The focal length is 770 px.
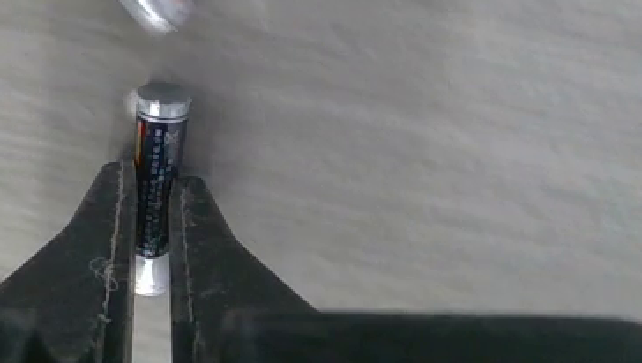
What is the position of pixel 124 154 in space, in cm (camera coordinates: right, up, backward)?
(-3.9, 0.5, -14.6)

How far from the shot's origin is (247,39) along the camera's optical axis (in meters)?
0.14

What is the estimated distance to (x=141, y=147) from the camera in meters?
0.14

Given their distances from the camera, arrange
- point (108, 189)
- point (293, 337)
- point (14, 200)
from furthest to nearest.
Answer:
point (14, 200), point (108, 189), point (293, 337)

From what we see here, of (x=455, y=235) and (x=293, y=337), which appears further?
(x=455, y=235)

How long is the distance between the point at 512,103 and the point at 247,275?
0.07 metres

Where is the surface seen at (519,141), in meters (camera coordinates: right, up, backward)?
(0.036, 0.008, -0.154)

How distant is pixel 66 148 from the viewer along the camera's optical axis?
14.4 cm

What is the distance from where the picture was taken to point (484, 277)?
0.553 ft

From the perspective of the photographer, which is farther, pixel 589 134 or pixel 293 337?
pixel 589 134

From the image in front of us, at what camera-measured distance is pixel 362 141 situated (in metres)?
0.15

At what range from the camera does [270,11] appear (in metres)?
0.14

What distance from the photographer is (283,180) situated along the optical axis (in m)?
0.15

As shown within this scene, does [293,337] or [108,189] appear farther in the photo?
[108,189]

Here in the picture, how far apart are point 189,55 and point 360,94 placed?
0.03 metres

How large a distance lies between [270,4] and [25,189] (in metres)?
0.06

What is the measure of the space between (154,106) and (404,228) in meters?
0.06

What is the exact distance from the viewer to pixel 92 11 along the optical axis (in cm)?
13.1

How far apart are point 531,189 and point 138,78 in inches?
3.11

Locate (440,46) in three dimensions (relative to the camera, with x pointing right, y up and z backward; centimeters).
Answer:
(2.1, 2.5, -14.2)

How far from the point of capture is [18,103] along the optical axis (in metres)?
0.14

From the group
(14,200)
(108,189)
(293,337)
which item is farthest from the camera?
(14,200)
